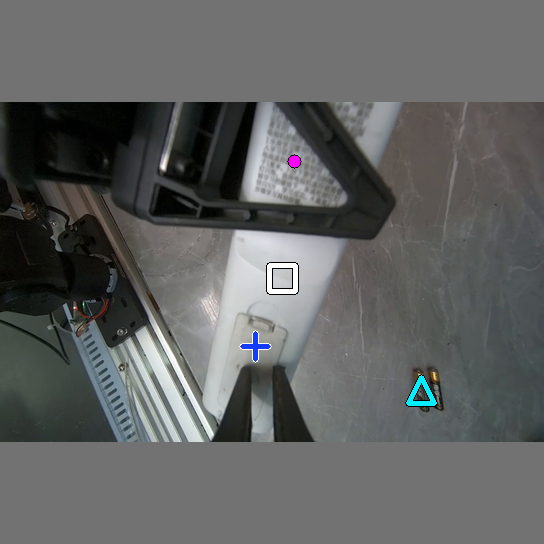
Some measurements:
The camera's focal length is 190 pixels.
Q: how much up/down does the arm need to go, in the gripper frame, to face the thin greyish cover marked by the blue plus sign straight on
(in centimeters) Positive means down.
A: -1.5
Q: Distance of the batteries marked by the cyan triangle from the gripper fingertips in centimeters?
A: 25.8
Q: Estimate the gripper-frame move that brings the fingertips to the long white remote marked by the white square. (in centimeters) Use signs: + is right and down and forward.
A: (0.8, -4.6, 1.0)
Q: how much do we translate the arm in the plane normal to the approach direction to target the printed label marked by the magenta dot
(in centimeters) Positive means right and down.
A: (1.1, -8.8)
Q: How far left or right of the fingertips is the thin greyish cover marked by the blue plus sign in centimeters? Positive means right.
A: -0.4
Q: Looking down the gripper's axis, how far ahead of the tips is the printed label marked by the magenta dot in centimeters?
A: 1.6
